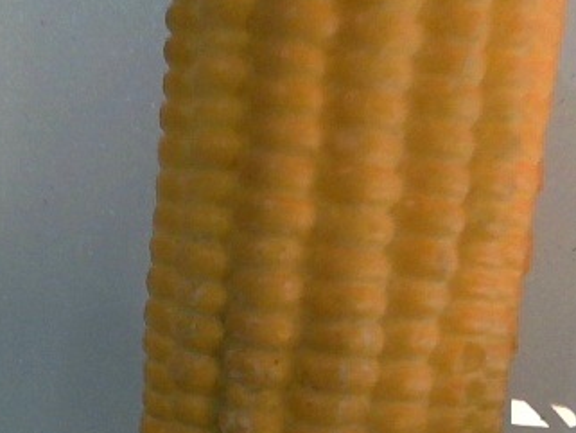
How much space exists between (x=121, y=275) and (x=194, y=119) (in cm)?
6.2

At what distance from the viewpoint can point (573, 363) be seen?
11.9cm

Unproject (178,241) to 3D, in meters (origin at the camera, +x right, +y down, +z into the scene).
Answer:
(-0.012, 0.003, 0.080)

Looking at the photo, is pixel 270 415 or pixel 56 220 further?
pixel 56 220

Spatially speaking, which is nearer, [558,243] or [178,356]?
[178,356]

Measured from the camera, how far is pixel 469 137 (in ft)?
0.242

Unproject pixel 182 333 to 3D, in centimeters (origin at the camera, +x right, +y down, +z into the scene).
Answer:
(-1.2, 1.3, 7.8)

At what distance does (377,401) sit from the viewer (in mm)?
73

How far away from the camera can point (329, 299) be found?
73mm

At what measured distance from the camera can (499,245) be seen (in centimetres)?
7.6

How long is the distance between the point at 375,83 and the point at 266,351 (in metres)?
0.029

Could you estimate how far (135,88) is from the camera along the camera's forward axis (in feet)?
0.440

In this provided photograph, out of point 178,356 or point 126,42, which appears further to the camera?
point 126,42

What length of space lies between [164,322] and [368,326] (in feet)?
0.078

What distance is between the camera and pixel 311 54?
0.073m

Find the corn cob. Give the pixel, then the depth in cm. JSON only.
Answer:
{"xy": [338, 230], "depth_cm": 7.3}

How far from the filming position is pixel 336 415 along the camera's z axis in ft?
0.234

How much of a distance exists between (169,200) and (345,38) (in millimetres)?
26
